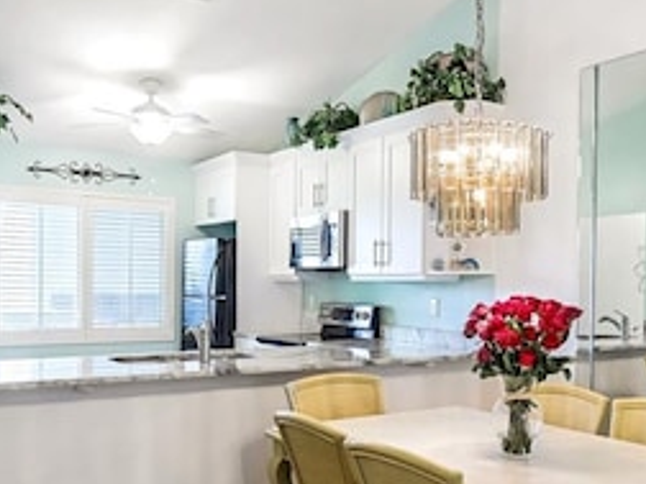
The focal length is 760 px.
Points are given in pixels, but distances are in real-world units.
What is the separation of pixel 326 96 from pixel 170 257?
2190 millimetres

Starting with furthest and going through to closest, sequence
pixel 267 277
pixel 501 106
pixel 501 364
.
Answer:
1. pixel 267 277
2. pixel 501 106
3. pixel 501 364

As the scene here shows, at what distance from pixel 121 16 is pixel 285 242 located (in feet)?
6.99

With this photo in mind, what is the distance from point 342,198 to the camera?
205 inches

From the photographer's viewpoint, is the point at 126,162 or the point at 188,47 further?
the point at 126,162

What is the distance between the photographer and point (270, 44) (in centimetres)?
491

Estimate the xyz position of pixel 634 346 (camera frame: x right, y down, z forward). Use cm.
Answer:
(154, 52, 365)

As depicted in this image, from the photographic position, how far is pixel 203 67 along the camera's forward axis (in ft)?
16.6

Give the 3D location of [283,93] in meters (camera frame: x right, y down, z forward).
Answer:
(-0.27, -1.04, 5.58)

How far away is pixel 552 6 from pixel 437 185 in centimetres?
186

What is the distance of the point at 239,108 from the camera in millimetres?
5728

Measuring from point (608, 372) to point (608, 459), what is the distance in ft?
4.84

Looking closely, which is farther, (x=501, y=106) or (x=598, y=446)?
(x=501, y=106)

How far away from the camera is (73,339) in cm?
639

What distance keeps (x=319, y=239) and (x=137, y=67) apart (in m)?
1.62

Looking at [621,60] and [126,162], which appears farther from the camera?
[126,162]

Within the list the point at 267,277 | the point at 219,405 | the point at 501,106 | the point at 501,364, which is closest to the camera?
the point at 501,364

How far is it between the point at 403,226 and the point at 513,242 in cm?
66

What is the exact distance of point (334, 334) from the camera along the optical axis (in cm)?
594

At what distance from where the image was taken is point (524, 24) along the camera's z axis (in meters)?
4.32

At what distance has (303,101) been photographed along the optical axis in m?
5.74

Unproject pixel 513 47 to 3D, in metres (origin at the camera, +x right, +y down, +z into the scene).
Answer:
(1.09, -1.09, 4.38)

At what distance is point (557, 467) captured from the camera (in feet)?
7.50
